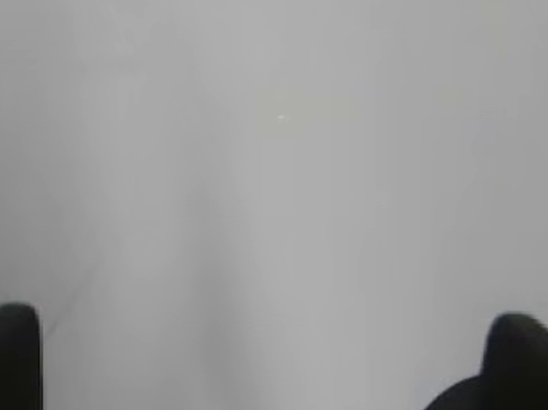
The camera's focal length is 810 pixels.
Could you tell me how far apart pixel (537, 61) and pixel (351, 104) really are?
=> Roughly 91 mm.
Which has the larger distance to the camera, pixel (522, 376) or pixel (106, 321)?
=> Pixel (106, 321).
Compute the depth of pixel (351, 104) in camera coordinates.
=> Roughly 353 mm.
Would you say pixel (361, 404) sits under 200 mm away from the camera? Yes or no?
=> No.
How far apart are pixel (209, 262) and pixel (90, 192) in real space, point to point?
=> Roughly 55 mm.
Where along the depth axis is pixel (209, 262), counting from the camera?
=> Roughly 321 mm.
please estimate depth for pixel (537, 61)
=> Roughly 372 mm.
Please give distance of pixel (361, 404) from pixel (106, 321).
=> Roughly 99 mm.
